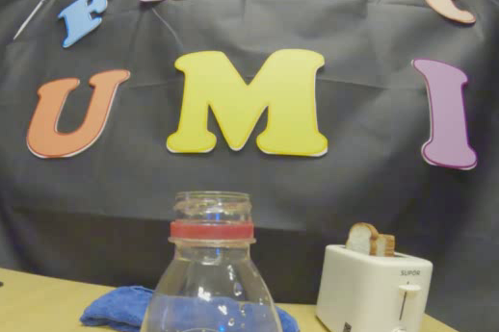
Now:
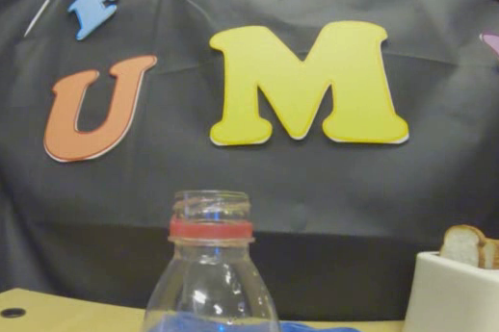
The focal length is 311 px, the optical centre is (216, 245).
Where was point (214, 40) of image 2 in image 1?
[178, 62]
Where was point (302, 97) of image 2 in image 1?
[243, 116]
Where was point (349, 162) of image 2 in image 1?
[275, 170]
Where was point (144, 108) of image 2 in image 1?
[115, 116]
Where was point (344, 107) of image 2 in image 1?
[276, 125]
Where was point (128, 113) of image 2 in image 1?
[102, 119]
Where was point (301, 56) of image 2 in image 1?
[247, 80]
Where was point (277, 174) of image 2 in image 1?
[217, 178]
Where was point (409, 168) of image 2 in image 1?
[325, 176]
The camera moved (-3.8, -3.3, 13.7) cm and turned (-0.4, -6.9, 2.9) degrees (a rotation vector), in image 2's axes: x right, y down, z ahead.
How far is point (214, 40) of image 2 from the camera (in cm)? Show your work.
In image 1: (178, 62)
Lens distortion: too large to triangulate
Depth by eye ≈ 56.2 cm
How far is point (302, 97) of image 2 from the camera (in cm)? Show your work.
In image 1: (243, 116)
Lens distortion: too large to triangulate
Depth by eye ≈ 50.2 cm
